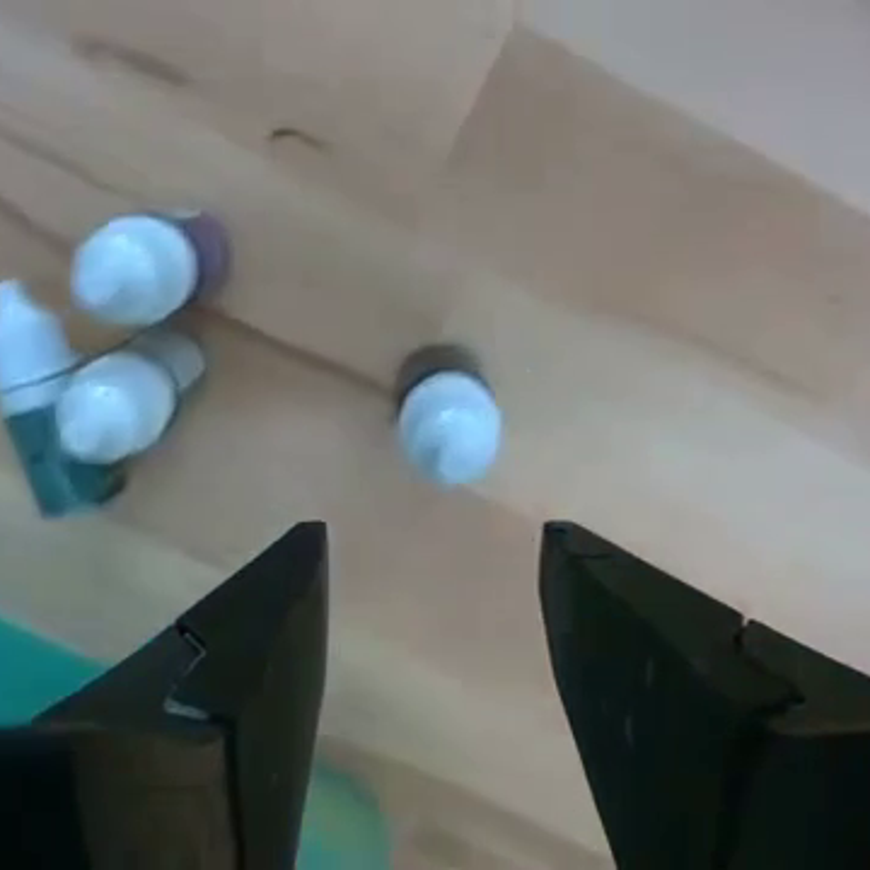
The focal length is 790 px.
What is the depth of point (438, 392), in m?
0.136
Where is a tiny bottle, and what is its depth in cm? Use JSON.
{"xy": [151, 262], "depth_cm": 12.6}
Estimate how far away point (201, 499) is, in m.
0.178
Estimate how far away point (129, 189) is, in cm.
15.8
